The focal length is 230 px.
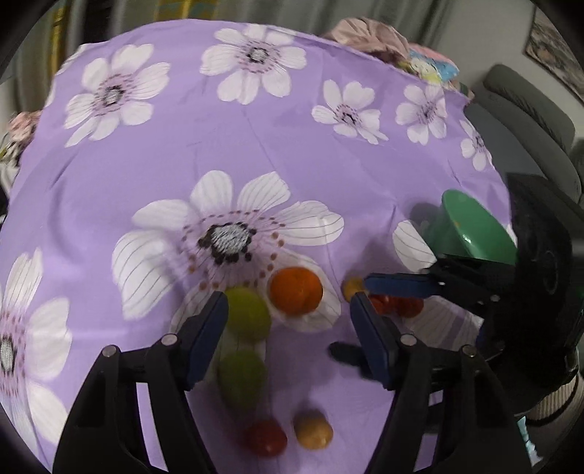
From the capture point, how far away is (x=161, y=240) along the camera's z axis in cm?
15.8

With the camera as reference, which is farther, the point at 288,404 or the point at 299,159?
the point at 299,159

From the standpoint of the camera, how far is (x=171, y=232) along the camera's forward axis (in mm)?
177

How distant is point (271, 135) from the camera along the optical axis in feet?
1.22

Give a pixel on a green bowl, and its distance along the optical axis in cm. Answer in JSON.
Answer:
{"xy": [471, 233], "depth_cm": 31.3}

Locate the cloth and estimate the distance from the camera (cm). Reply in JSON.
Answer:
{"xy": [255, 146], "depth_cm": 33.0}

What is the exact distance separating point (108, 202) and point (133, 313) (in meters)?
0.15

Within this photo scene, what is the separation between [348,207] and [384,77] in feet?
1.71

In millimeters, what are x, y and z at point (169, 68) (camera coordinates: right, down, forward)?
(-254, -349, 307)

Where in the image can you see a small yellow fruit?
(352,286)

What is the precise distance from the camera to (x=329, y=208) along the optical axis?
0.834ft

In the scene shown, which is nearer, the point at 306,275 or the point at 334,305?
the point at 306,275

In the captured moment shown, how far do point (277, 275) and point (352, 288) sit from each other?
2.83 inches

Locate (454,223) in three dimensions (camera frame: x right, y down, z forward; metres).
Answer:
(0.187, -0.017, 0.208)

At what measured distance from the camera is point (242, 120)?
37.6 cm

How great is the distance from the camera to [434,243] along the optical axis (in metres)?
0.25

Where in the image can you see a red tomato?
(266,438)

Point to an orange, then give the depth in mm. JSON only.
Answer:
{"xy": [296, 289], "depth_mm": 170}

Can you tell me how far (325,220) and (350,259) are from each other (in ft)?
0.16

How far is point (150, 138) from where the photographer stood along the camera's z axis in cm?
29.2

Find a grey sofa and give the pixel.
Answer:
(525, 109)

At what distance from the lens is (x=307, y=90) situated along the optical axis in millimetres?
459

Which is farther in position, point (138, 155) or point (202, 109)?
point (202, 109)
